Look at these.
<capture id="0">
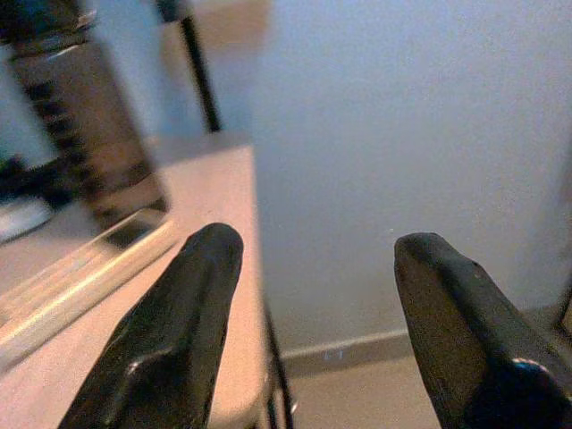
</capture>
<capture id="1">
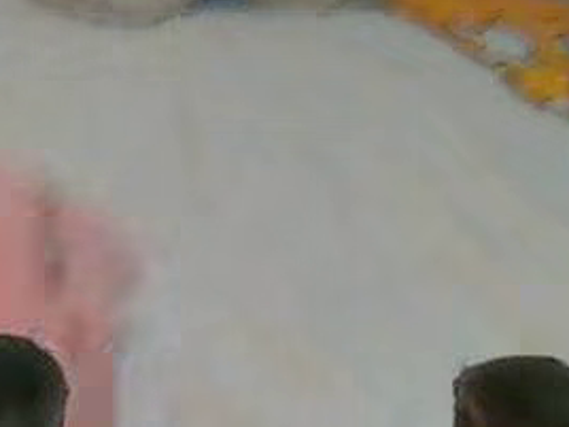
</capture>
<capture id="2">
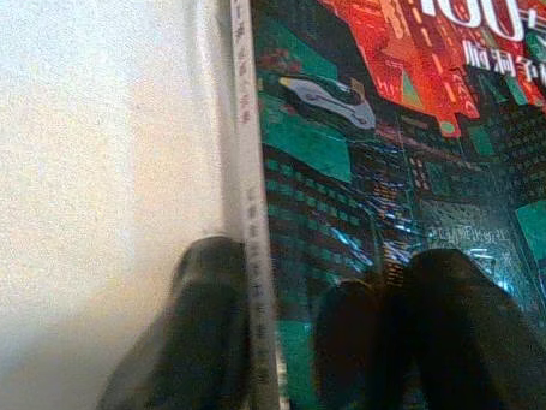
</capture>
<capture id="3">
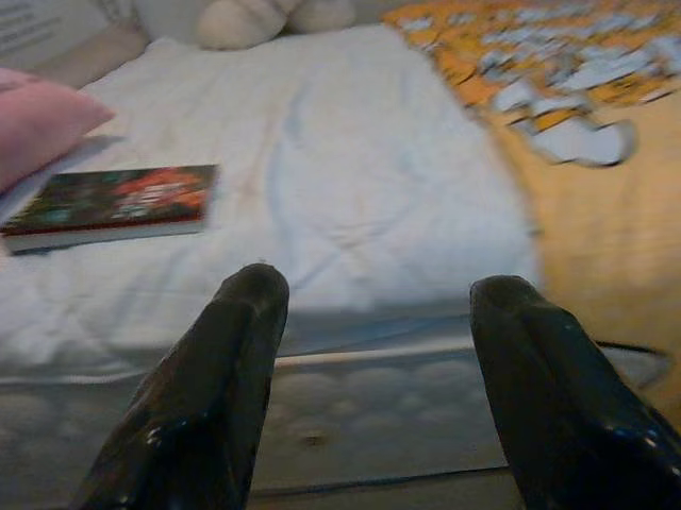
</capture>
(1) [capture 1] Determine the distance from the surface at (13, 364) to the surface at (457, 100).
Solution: 88.5 cm
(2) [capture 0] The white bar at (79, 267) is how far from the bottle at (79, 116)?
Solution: 11.0 cm
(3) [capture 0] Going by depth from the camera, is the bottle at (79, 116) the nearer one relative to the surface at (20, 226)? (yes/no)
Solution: yes
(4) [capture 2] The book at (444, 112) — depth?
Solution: 12.3 cm
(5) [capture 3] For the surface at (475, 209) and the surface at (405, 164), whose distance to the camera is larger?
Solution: the surface at (405, 164)
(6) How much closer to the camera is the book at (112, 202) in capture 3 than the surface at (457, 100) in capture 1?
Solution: 47.2 cm
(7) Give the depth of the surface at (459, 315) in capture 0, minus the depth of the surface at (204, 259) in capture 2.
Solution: -2.5 cm
